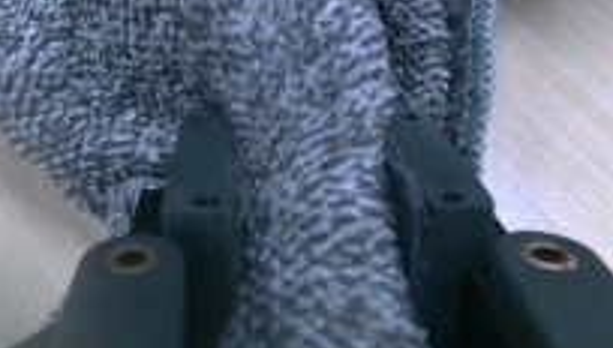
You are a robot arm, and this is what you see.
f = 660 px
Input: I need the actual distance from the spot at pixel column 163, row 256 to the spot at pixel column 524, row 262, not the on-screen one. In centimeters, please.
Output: 3.7 centimeters
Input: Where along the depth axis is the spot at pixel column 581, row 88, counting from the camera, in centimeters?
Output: 13.4 centimeters
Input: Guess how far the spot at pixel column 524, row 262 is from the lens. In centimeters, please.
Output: 7.0 centimeters
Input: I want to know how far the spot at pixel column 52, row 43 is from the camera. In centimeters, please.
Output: 9.7 centimeters
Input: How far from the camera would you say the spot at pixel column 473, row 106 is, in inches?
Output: 4.0 inches
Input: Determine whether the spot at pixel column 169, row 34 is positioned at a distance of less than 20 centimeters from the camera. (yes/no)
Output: Yes
